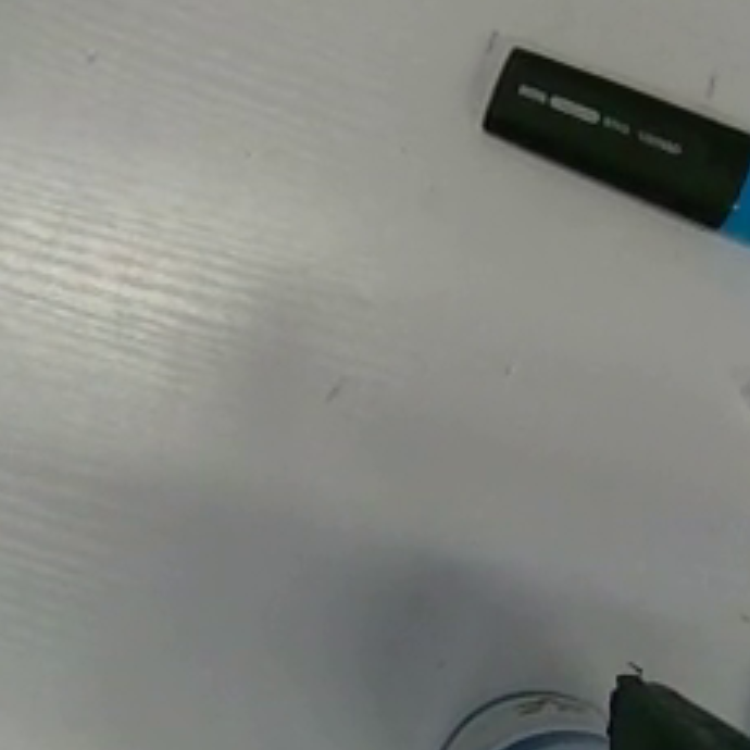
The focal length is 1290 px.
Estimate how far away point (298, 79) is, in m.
0.359
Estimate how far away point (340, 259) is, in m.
0.367
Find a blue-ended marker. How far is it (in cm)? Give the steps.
Location: (640, 145)
Edge pixels: (652, 200), (688, 113)
Span in pixels = sqrt((688 - 652)^2 + (200 - 113)^2) = 94 px
Physical span ≈ 2.5 cm
Depth = focal length * physical span / span in pixels = 1290 * 2.5 / 94 = 34.3 cm
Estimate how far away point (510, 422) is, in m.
0.376
